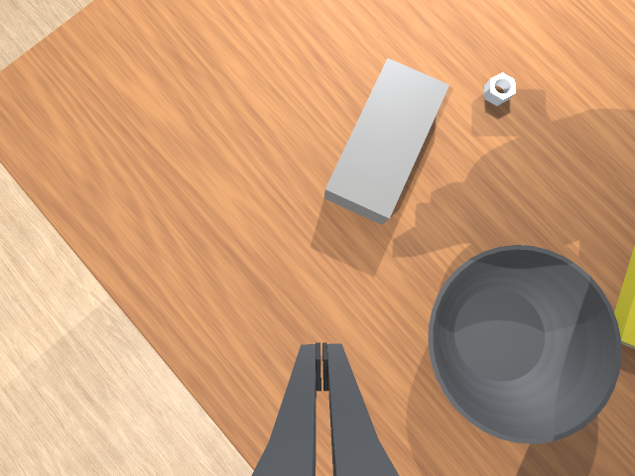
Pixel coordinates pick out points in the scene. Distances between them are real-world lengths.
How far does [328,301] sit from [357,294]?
0.072 ft

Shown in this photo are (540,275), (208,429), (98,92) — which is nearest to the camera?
(540,275)

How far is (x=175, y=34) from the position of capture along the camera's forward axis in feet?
0.966

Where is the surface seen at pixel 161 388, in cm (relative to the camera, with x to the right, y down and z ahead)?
(-35.8, 34.5, 84.0)

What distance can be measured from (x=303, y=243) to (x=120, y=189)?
0.475ft

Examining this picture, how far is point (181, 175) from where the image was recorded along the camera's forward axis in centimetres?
28.0

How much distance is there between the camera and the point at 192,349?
264 millimetres

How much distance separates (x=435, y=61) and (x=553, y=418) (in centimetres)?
26.9

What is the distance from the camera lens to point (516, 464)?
255 mm

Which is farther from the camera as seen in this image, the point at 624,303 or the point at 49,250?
the point at 49,250

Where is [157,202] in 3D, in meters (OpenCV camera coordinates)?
(-0.121, -0.027, 0.277)

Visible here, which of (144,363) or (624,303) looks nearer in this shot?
(624,303)

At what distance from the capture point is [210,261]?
0.892 ft

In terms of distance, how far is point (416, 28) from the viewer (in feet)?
0.972

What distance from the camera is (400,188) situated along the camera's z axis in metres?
0.251

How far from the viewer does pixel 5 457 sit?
82.0cm
